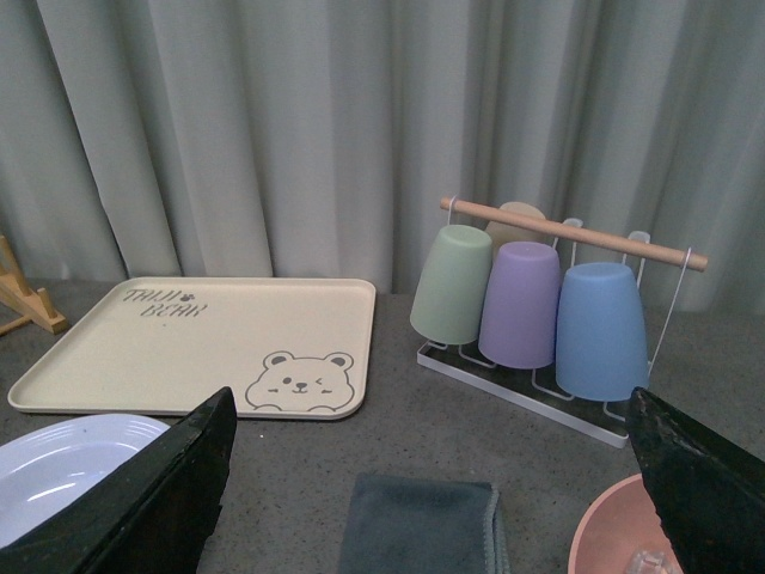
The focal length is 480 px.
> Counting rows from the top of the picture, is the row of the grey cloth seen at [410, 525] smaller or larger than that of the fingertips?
larger
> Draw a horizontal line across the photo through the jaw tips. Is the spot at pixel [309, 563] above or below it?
below
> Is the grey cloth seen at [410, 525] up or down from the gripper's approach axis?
down
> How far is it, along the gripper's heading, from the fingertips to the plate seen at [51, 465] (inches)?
7.8 in
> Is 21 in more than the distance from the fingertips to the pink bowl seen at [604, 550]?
yes
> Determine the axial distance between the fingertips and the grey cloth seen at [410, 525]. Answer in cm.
14.9 cm
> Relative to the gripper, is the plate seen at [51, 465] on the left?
yes
